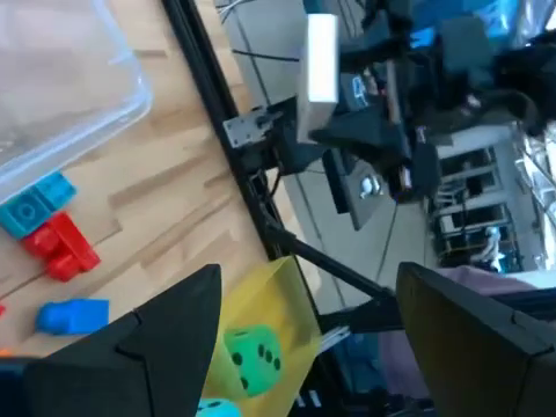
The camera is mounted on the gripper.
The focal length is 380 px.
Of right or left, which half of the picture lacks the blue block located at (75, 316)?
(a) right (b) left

(a)

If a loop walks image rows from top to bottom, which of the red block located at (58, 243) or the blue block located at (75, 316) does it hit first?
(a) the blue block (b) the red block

(b)

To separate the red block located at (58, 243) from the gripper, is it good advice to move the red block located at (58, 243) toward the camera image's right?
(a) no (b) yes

(a)

